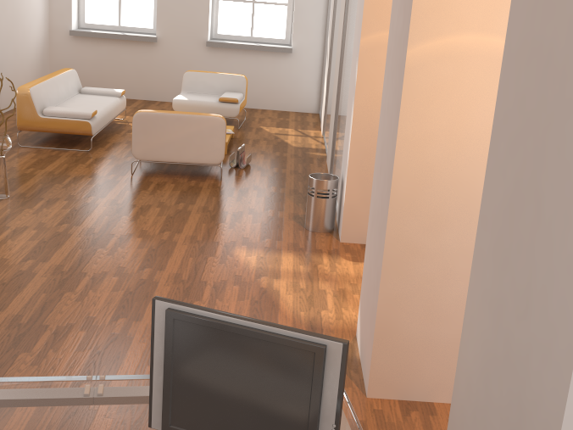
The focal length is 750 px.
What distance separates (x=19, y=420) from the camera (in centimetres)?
211

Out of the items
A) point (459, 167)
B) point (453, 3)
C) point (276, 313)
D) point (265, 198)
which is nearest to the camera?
point (453, 3)

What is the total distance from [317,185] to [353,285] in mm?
1199

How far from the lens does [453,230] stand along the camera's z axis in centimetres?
353

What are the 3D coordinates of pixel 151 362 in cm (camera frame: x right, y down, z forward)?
(-35, 38, 199)

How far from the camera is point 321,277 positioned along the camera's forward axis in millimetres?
5285

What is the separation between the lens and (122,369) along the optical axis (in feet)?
12.8

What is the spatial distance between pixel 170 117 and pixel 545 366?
6279 mm

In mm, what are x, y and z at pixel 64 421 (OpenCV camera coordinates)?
(-614, 573, 2116)

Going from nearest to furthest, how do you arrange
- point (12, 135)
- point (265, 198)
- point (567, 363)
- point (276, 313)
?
point (567, 363)
point (276, 313)
point (265, 198)
point (12, 135)

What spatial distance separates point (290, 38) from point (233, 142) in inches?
129

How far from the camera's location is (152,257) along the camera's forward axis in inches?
213

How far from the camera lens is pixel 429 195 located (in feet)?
11.4

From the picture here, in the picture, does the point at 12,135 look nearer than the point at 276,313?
No

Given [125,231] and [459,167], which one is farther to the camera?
[125,231]

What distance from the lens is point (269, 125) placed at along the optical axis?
10626 millimetres

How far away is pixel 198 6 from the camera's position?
1149cm

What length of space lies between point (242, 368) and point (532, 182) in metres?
0.83

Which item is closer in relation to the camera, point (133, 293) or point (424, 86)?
point (424, 86)

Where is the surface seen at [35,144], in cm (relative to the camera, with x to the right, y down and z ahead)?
(-282, -79, 847)

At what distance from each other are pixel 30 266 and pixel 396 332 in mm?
2666

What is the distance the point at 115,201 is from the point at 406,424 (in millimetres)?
3854

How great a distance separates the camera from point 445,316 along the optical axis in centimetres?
366
